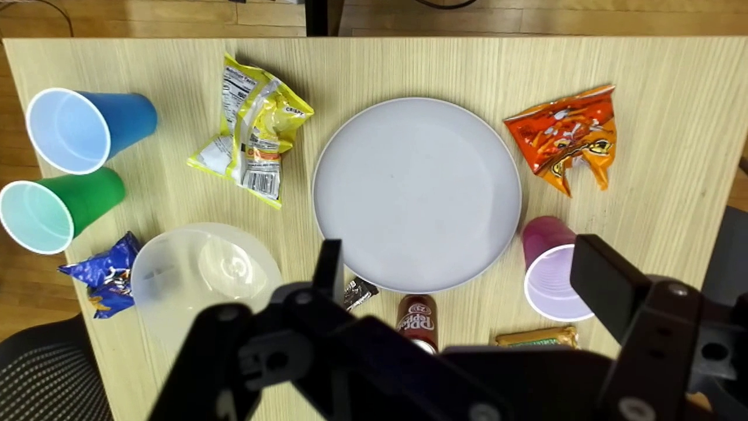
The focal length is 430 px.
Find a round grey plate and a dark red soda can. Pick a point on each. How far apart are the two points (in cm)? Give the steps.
Round grey plate: at (418, 193), depth: about 55.2 cm
Dark red soda can: at (418, 318), depth: about 54.8 cm
Gap in the image plane: about 16.1 cm
Depth gap = 55.2 - 54.8 = 0.4 cm
Total distance = sqrt(gap in the image plane^2 + depth gap^2) = sqrt(16.1^2 + 0.4^2) = 16.1 cm
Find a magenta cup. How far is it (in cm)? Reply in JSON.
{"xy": [549, 275], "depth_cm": 52.8}
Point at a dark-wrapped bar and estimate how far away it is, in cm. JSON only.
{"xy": [359, 292], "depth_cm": 59.4}
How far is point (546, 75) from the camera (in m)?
0.486
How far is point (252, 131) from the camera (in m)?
0.512
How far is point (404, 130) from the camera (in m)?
0.524
